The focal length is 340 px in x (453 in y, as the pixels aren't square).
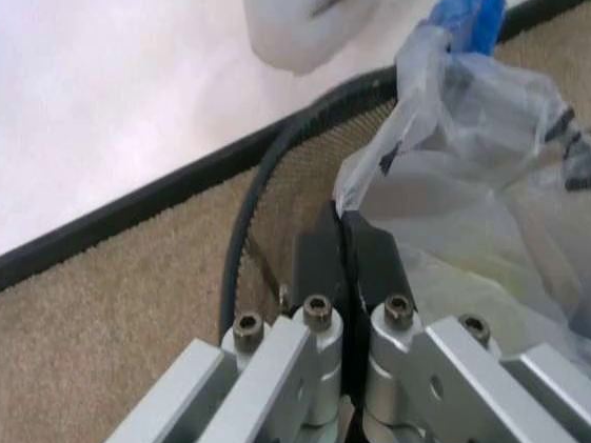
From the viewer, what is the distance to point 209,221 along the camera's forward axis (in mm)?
492

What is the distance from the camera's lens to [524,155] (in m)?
0.19

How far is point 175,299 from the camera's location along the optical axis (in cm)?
46.1

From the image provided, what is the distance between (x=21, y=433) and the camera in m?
0.42

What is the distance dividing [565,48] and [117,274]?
72.8 cm

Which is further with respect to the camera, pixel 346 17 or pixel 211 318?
pixel 211 318

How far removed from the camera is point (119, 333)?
0.45 m

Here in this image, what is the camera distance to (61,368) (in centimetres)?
44.3

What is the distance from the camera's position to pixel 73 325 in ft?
1.51

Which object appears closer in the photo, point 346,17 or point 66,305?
point 346,17

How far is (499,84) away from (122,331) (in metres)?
0.46

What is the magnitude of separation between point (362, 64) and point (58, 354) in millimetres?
491

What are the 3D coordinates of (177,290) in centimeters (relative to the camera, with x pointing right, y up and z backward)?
(-15.7, -7.0, -46.4)

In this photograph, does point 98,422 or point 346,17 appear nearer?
point 346,17

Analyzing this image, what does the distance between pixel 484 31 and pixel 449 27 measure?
4.8 centimetres

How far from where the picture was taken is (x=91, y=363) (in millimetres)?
442

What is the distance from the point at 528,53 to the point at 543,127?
1.471 feet

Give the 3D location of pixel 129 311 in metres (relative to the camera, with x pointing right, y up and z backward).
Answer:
(-0.220, -0.090, -0.460)

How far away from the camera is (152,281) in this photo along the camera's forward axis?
47.1 centimetres

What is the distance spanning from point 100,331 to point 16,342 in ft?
0.37

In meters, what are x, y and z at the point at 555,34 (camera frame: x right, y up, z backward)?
(0.425, 0.229, -0.539)
